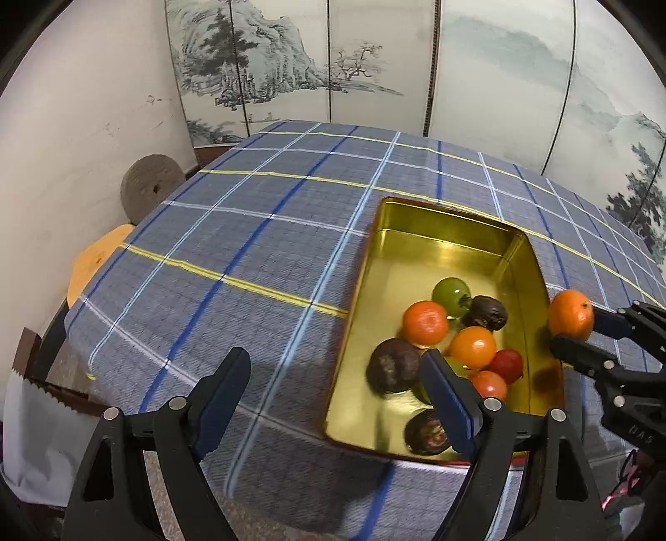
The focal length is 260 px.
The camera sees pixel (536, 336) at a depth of 0.177 m.
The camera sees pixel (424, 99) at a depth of 0.688 m.
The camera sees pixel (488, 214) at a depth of 0.321 m.
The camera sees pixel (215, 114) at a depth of 1.141 m.
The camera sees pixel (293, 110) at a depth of 1.040 m.
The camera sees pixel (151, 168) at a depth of 1.102 m.
